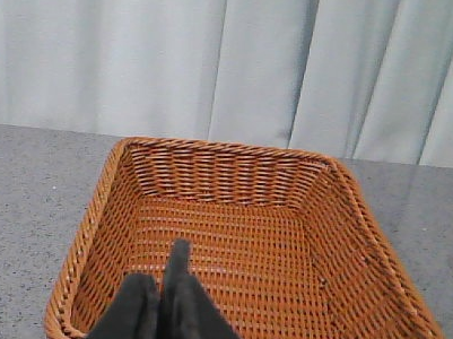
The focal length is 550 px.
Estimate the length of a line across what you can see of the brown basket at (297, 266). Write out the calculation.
Actual span ≈ 25.0 cm
Edge pixels: (80, 226), (428, 308)
Span in the image = √((428 − 80)² + (308 − 226)²) = 358 px
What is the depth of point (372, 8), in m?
0.700
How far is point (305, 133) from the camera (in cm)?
77.7
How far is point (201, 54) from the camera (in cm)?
73.4
